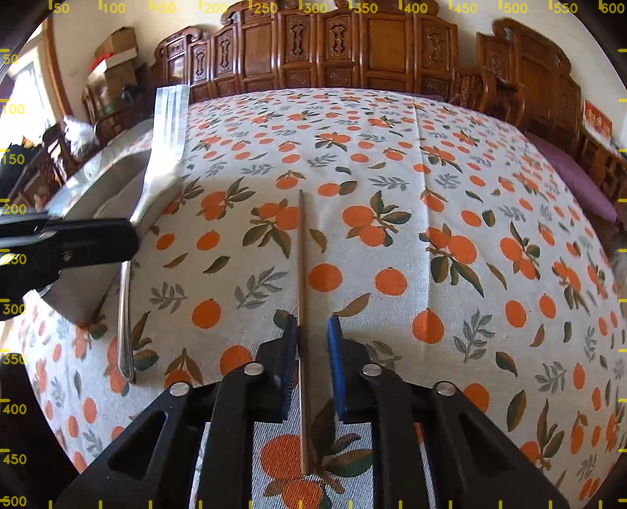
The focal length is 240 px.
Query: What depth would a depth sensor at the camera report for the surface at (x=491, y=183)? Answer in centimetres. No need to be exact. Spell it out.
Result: Twenty-one centimetres.
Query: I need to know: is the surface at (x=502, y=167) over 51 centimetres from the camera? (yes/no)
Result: No.
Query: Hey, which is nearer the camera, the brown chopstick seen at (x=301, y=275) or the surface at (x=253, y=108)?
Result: The brown chopstick seen at (x=301, y=275).
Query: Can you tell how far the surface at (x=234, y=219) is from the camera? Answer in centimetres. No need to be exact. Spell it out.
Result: Twenty centimetres.
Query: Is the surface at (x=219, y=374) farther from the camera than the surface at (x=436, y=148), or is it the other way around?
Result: The surface at (x=436, y=148).
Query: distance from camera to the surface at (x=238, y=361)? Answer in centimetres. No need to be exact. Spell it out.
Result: Twelve centimetres.
